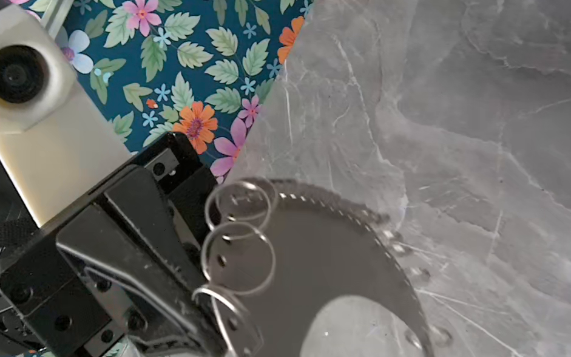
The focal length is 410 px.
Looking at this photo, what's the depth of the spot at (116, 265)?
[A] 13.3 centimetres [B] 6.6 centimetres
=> A
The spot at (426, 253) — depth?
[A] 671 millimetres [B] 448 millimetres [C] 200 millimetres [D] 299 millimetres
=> B
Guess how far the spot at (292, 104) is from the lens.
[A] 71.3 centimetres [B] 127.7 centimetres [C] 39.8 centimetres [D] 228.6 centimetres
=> A
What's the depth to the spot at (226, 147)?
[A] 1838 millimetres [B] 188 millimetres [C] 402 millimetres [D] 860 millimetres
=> D
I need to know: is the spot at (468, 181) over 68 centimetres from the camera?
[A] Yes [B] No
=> B
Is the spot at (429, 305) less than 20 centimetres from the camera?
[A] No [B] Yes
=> A
